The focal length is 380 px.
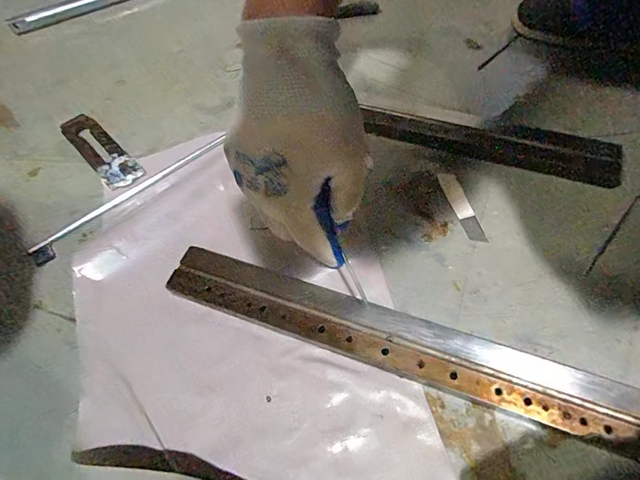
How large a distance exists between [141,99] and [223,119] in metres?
0.14

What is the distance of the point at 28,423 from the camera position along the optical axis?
0.36 meters

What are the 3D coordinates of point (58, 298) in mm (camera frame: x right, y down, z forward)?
(-272, 62, 424)

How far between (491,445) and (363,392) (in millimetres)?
112

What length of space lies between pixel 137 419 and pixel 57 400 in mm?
80

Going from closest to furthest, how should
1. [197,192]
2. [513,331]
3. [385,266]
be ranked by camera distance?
[513,331]
[385,266]
[197,192]

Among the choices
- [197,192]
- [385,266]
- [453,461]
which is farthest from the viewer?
[197,192]

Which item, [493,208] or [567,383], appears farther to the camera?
[493,208]

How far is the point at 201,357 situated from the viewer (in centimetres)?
37.7

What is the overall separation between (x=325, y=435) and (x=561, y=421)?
0.625ft

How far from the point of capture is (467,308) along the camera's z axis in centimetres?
36.3

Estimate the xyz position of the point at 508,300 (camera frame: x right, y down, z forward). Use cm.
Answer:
(18.7, 5.9, 36.4)

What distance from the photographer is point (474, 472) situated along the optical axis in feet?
0.97

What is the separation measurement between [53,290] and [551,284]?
1.702 ft

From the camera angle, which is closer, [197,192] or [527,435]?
[527,435]

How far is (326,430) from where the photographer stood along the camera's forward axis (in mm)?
324

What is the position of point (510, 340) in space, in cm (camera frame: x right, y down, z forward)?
(17.7, 9.2, 33.9)

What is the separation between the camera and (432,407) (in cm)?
32.3

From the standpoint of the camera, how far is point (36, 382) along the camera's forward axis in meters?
0.38

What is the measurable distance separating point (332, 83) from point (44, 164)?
0.47 meters

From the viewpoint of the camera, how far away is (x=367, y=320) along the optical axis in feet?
1.15

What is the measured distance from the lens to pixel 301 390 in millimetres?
342

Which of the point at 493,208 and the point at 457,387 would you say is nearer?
the point at 457,387
